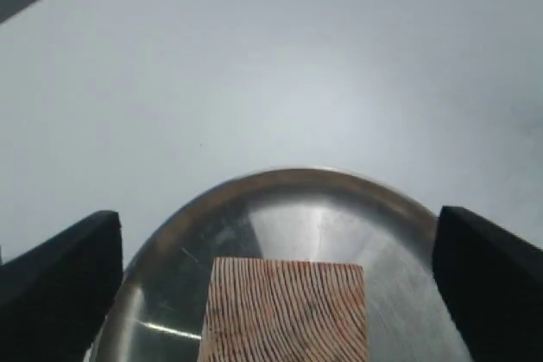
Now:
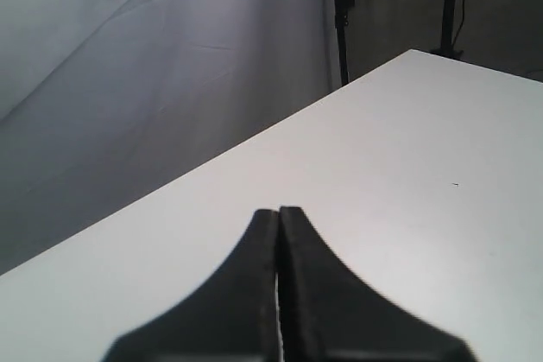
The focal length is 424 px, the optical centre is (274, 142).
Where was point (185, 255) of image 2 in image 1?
[51, 94]
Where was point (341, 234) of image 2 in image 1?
[238, 56]
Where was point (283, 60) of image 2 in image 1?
out of view
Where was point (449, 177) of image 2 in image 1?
out of view
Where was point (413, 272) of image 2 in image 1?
[316, 88]
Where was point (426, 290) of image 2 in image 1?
[328, 104]
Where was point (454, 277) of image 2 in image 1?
[357, 89]
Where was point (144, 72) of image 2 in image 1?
out of view
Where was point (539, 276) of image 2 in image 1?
[443, 78]
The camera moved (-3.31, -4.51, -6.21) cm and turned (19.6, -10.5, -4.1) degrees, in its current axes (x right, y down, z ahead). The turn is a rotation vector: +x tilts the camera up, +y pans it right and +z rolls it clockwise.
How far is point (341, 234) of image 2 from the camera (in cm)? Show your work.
In image 1: (238, 56)
Lens distortion: small
Corrected for the turn = (238, 56) rotated by (-19.6, 10.5, 4.1) degrees = (318, 203)
Disparity in y = 203 - 234 = -31 px
Pixels from centre = 203 - 142 = 61 px
Depth = (focal length · move down - pixels from centre · move ahead) / disparity = (424 · (-4.51) - 61 · (-6.21)) / (-31) = (-1912.24 - (-378.81)) / (-31) = -1533.43 / (-31) = 49.5 cm
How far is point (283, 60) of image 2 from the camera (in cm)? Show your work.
In image 1: out of view, so can't triangulate
Estimated depth ≈ 119.3 cm
